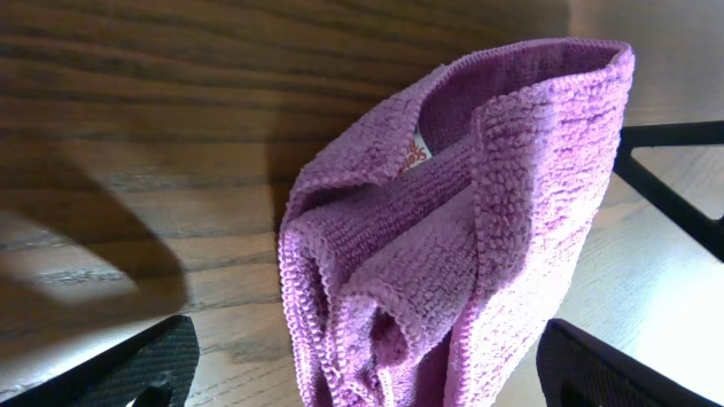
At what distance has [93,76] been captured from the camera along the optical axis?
0.257ft

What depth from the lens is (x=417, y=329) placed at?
7.8 cm

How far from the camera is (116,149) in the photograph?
8.4cm

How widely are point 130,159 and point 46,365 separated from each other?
0.052 metres

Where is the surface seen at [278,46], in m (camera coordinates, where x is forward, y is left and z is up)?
(0.099, 0.022, 0.042)

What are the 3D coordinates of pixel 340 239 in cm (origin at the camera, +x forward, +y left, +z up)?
(8.8, 0.5, -0.8)

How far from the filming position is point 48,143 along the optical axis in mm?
77

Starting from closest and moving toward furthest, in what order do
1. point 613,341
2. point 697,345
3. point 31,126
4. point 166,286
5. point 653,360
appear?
point 31,126, point 166,286, point 613,341, point 653,360, point 697,345

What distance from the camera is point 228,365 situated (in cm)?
11.6

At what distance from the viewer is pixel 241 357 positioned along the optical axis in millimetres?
118

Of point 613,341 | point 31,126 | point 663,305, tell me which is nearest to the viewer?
point 31,126

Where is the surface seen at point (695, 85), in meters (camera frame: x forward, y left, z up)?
(0.318, -0.290, 0.103)

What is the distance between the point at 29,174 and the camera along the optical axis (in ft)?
0.251

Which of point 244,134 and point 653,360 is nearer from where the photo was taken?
point 244,134

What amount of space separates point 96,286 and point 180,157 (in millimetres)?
37

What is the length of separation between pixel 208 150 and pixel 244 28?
3.2cm

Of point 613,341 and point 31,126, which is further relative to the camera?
point 613,341

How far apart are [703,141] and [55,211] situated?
8.73 inches

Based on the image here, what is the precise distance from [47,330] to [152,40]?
7.1 centimetres

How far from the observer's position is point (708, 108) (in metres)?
0.360

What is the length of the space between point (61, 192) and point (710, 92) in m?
0.490

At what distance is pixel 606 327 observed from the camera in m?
0.350

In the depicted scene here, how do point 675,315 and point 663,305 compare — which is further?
point 675,315
